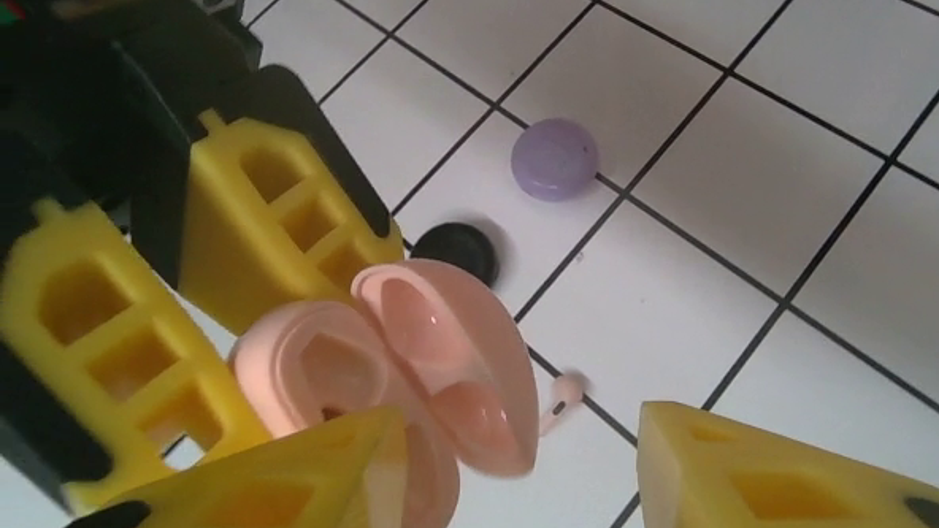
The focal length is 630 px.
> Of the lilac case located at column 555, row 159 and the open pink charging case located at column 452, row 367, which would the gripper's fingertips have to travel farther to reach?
The lilac case
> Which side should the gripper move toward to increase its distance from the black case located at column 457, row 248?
Right
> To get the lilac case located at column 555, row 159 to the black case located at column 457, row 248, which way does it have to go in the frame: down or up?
Down
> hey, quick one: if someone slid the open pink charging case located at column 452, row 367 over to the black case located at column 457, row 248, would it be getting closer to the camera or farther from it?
Farther
